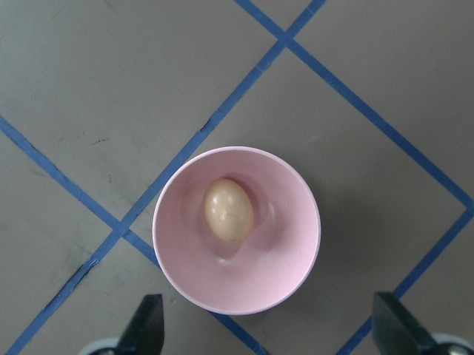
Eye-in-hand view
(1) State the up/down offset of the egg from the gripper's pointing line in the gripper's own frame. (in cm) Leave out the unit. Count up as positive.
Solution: 1.9
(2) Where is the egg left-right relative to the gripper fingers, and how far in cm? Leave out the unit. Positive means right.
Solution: -2.2
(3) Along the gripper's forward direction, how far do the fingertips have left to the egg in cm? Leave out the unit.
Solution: 14.3
